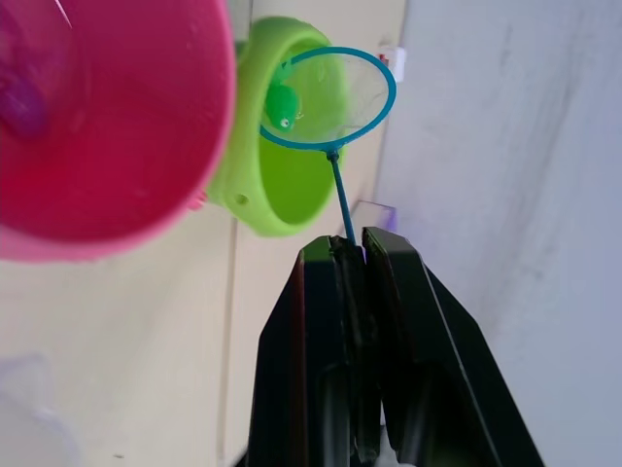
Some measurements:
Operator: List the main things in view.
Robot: In view are a large pink container, a lime-green container, a small net with a blue rim, a green toy, a purple object and the black gripper fingers.
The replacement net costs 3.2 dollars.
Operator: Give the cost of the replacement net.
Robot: 3.2 dollars
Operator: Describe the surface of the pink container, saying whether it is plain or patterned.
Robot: The pink container looks plain and glossy, with no printed pattern.
Operator: distance between the green fish @ (283,101) and the spot at pixel (468,199), in inches?
Robot: I'd say 22.2 inches.
Operator: How far away from the viewer does the spot at pixel (574,137) sit, in inches?
Robot: Approximately 22.6 inches.
Operator: Can you tell me which is farther away, the spot at pixel (549,165) or the spot at pixel (385,299)?
Robot: The spot at pixel (549,165) is further away.
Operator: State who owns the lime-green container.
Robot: The photo can't show who owns the lime-green container, so I can't tell.
Operator: So how far away from us is the green fish @ (283,101) in this picture, in inches?
Robot: Its depth is about 7.2 inches.
